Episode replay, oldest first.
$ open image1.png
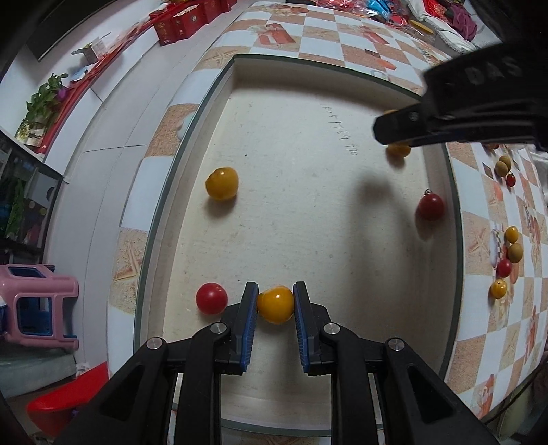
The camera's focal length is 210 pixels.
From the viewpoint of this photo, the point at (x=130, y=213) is 14 cm away.
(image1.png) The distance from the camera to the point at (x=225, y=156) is 15 cm.
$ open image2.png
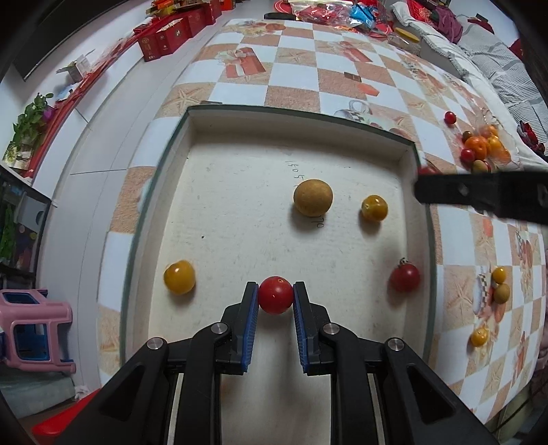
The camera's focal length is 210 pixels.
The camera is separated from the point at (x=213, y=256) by 15 cm.
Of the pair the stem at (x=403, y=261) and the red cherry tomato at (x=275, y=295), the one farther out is the stem.
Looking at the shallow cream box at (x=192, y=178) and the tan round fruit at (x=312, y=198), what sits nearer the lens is the tan round fruit.
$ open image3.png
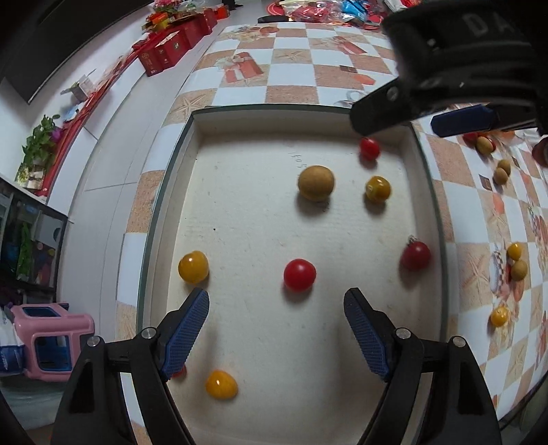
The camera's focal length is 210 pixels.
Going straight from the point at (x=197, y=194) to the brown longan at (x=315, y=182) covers 10 cm.
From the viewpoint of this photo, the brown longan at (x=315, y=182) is 14 cm away.
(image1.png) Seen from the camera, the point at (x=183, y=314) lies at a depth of 13 cm.
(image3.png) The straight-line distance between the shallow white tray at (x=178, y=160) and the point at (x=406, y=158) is 21 cm.
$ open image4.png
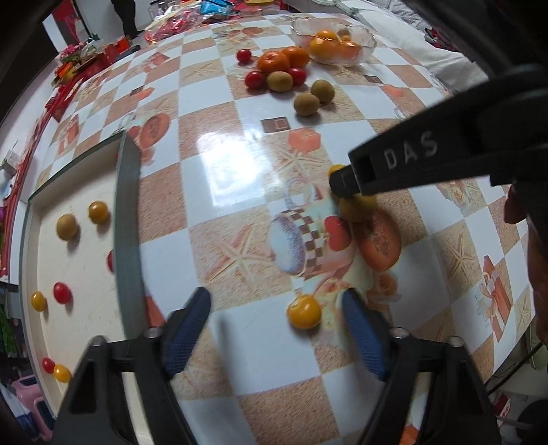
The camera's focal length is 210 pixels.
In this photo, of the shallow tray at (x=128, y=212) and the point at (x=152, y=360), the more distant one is the shallow tray at (x=128, y=212).
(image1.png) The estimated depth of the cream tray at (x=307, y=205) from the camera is 15 cm.
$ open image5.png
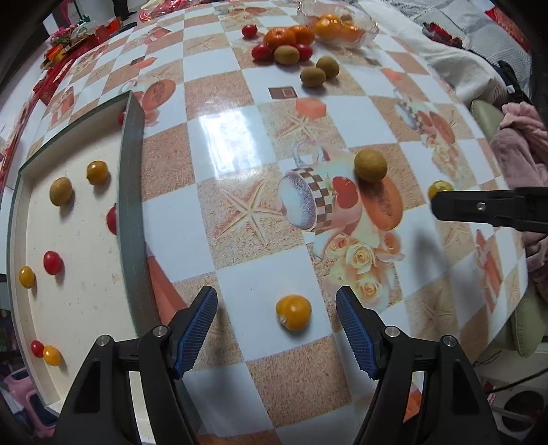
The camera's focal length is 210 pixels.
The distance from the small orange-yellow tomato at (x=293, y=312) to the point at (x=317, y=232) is 6 cm.
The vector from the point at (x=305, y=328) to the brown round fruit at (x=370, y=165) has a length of 12 cm.
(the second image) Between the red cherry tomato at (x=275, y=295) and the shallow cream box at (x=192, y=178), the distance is 12 cm.
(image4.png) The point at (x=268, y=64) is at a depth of 18 cm.
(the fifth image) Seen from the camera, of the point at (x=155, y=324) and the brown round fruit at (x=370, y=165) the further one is the brown round fruit at (x=370, y=165).
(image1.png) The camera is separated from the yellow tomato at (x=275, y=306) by 10 cm.
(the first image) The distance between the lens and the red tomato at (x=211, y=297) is 12 cm.
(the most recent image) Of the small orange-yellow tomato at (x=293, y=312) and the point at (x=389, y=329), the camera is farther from the small orange-yellow tomato at (x=293, y=312).
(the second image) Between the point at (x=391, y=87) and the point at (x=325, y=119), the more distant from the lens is the point at (x=391, y=87).
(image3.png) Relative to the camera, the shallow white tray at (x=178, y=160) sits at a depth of 15 cm.
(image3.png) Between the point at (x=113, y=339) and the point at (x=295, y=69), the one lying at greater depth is the point at (x=113, y=339).
